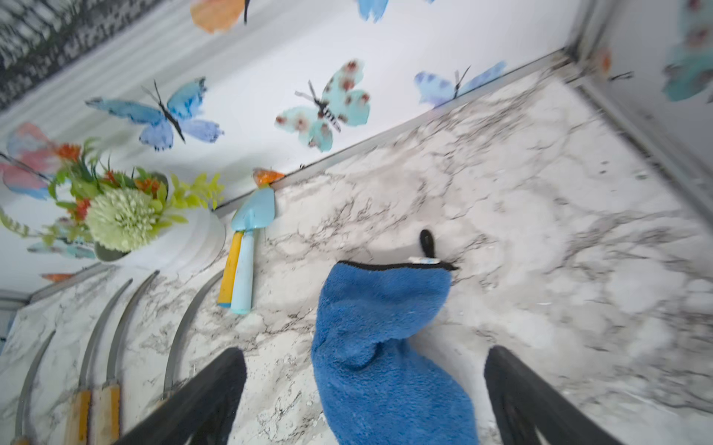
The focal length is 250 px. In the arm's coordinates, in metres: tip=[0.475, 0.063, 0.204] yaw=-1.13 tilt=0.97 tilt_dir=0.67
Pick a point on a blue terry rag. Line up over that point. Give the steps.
Blue terry rag: at (392, 399)
Where the gripper would land: (411, 361)
Error right in the image: about -0.018 m
Error up in the image: about -0.026 m
Image right, in the arm's axes = (cos(yaw), sin(yaw)) = (cos(-1.13), sin(-1.13)) = (0.427, -0.904)
Image up, in the arm's axes = (-sin(yaw), cos(yaw)) = (0.904, 0.427)
Move = error right * image right + error up * image up = -0.018 * (0.427, -0.904) + (-0.026) * (0.904, 0.427) = (-0.031, 0.005) m
New position = tip + move = (0.475, 0.063) + (-0.031, 0.005) = (0.444, 0.068) m
Length of the move = sqrt((-0.031)^2 + 0.005^2) = 0.031 m
Lined up before moving (within 0.02 m)? 0.031 >= 0.02, so no
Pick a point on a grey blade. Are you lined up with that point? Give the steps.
Grey blade: at (184, 325)
Where the gripper would land: (411, 361)
Error right in the image: about -0.341 m
Error up in the image: about 0.041 m
Image right, in the arm's axes = (cos(yaw), sin(yaw)) = (cos(-1.13), sin(-1.13)) = (0.427, -0.904)
Image up, in the arm's axes = (-sin(yaw), cos(yaw)) = (0.904, 0.427)
Move = error right * image right + error up * image up = -0.341 * (0.427, -0.904) + 0.041 * (0.904, 0.427) = (-0.109, 0.326) m
New position = tip + move = (0.475, 0.063) + (-0.109, 0.326) = (0.366, 0.389) m
Length of the move = sqrt((-0.109)^2 + 0.326^2) = 0.344 m
Lined up (within 0.02 m)? 0.344 >= 0.02, so no
